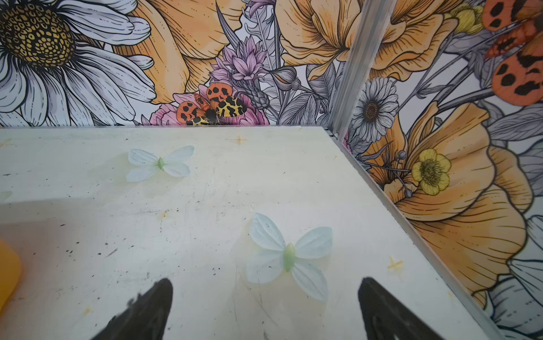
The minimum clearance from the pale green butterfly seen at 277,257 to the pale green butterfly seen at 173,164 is 129 mm.
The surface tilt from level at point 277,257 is 1°.
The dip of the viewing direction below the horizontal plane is 39°.
